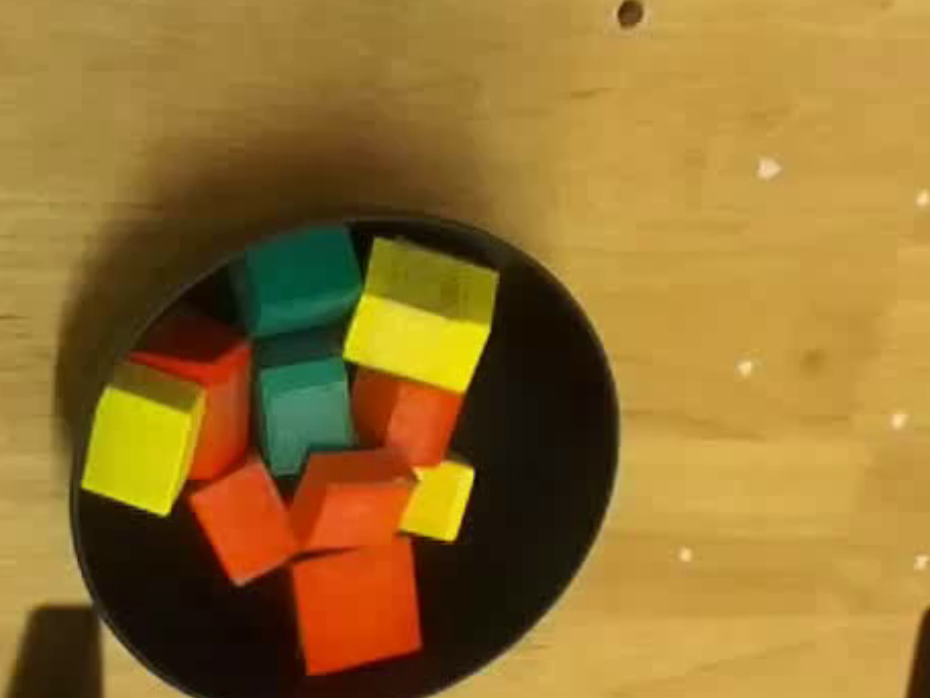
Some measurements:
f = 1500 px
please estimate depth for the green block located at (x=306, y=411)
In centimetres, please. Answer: 48.1 centimetres
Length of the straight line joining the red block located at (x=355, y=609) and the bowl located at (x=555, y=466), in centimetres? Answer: 8.3 centimetres
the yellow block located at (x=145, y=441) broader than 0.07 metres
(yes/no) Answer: No
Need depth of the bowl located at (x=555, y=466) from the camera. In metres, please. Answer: 0.500 metres
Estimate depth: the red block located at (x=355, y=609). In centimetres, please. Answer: 51.2 centimetres
